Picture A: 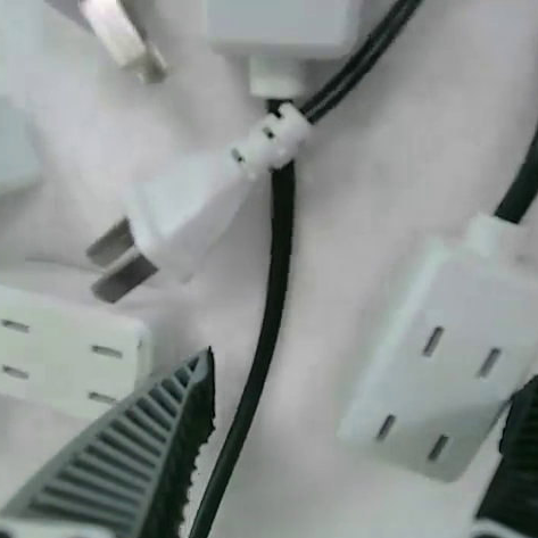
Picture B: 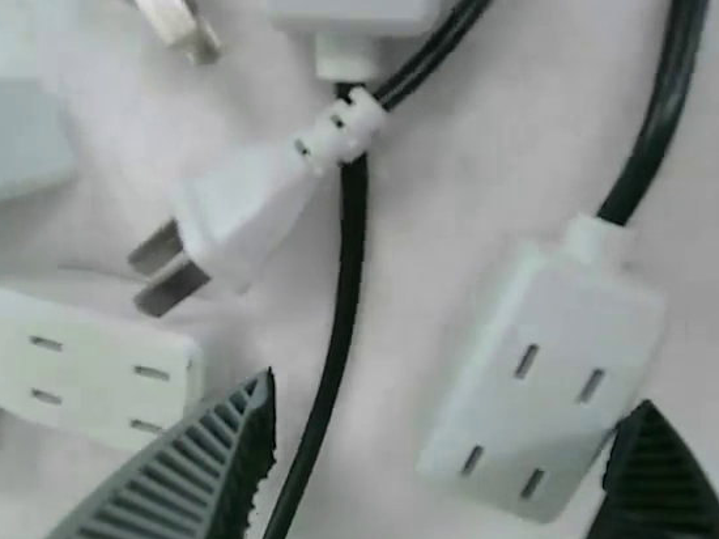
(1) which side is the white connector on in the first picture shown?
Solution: Right
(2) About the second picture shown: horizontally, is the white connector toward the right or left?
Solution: Right
